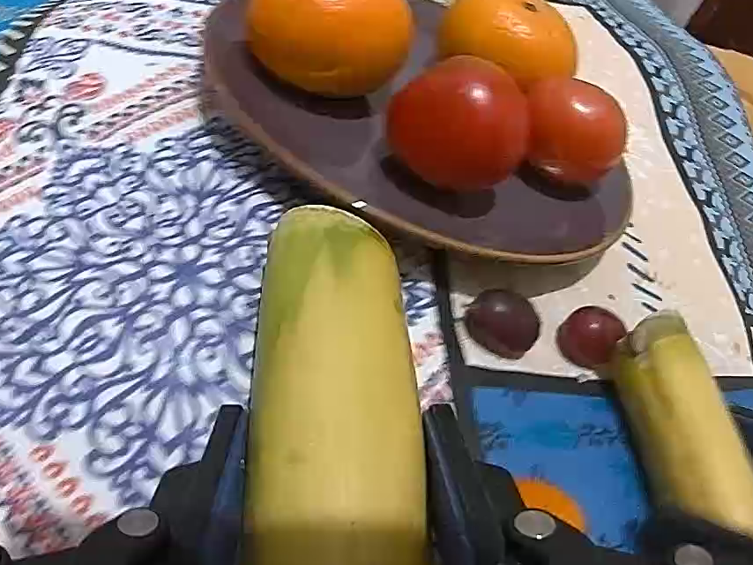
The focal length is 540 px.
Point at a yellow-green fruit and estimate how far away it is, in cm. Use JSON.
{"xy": [335, 553], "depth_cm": 8.2}
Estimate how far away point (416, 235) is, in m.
0.153
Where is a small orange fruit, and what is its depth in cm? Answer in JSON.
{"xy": [330, 26], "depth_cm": 17.5}
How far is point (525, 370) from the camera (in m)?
0.160
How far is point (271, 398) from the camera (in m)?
0.108
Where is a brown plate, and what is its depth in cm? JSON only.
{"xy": [325, 142], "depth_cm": 19.0}
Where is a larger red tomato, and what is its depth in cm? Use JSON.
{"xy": [458, 126], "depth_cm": 15.6}
